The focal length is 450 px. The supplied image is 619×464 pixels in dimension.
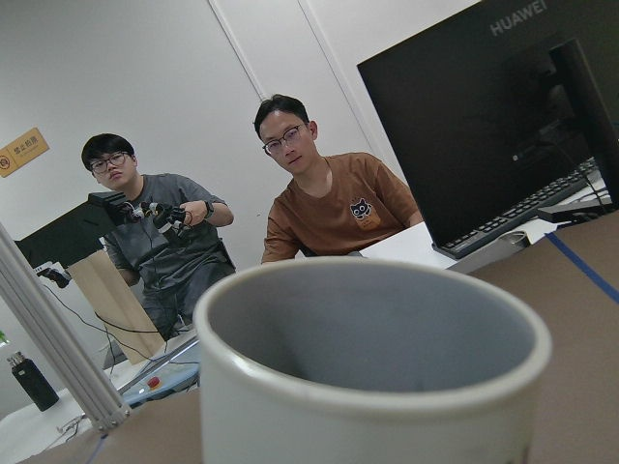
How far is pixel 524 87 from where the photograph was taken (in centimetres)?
71.0

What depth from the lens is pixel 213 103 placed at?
254.8 centimetres

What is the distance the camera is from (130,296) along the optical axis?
153.6cm

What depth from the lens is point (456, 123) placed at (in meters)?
0.691

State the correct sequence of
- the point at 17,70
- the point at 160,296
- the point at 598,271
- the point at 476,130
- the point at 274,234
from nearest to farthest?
the point at 598,271 < the point at 476,130 < the point at 274,234 < the point at 160,296 < the point at 17,70

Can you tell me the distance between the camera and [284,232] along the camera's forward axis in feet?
5.197

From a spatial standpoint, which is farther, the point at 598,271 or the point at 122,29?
the point at 122,29

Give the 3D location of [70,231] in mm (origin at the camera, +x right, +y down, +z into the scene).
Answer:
(-764, 3, 1419)

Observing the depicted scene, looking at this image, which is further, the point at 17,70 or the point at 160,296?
the point at 17,70

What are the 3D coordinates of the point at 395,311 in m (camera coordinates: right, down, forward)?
(0.027, 0.026, 0.144)

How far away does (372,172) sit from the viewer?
153.4 cm

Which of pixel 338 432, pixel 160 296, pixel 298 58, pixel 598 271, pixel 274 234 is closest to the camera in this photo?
pixel 338 432

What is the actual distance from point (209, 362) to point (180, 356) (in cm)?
121.1

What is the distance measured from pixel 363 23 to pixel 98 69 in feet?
4.984

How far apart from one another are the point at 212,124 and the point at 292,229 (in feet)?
4.150

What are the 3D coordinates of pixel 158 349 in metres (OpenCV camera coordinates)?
(-0.523, 0.408, 1.532)

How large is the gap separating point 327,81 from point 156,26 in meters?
0.995

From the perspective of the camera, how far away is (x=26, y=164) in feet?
9.046

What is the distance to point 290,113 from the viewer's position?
1.480m

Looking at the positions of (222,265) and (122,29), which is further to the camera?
(122,29)

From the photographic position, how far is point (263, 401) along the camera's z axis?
0.084 m

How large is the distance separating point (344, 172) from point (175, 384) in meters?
0.868

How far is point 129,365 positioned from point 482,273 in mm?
1320
